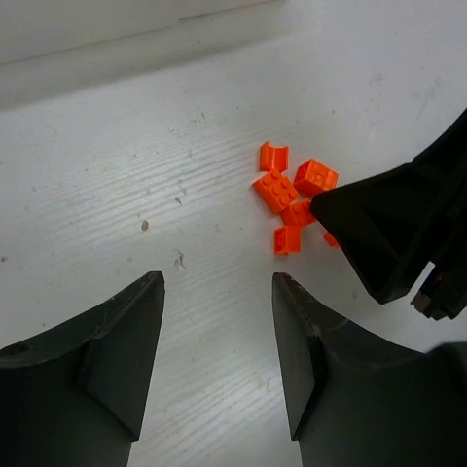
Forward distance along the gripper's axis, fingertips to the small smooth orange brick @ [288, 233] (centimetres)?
approx. 6.5 cm
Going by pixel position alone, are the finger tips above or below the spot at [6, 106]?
below
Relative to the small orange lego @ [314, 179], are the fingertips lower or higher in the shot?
lower
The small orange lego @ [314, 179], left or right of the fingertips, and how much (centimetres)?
right by 5.5 cm
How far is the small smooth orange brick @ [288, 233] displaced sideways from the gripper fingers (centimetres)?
right by 3.6 cm
